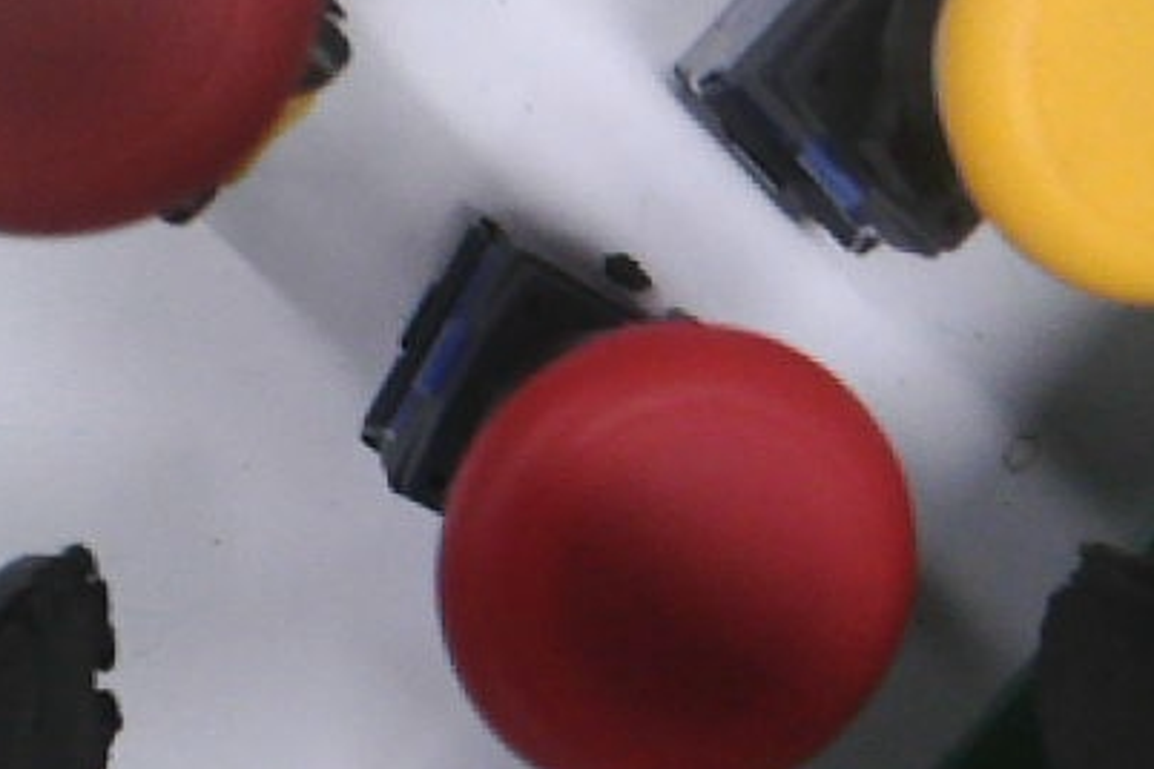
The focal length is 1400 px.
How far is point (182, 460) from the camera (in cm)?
17.4
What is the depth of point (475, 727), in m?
0.19
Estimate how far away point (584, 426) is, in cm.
10.4
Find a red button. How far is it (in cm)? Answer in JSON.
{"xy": [681, 520], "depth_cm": 10.6}
